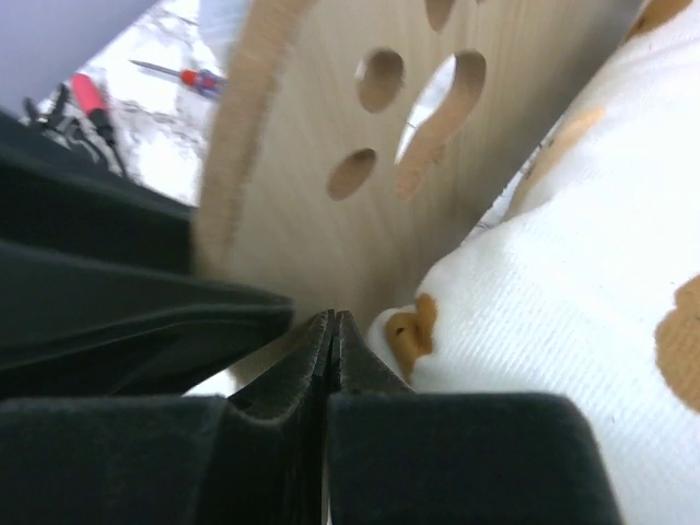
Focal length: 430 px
The distance between the lens and the spot at pixel (642, 84) is 11.3 cm.
The distance between the lens and the paw-print cutout at (410, 89) is 10.4 cm.
The distance between the lens and the cushion at (547, 296) is 9.3 cm.
